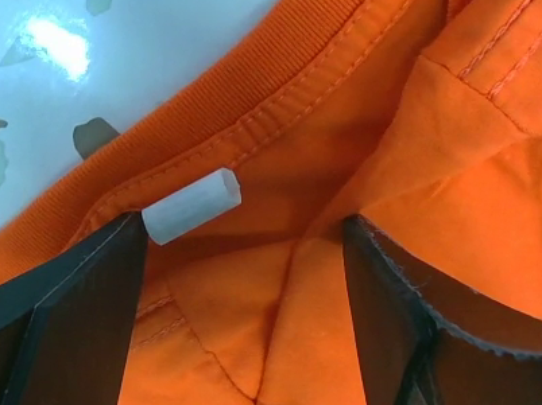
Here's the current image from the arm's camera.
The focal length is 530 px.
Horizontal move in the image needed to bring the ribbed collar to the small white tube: left.
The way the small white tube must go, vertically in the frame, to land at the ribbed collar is up.
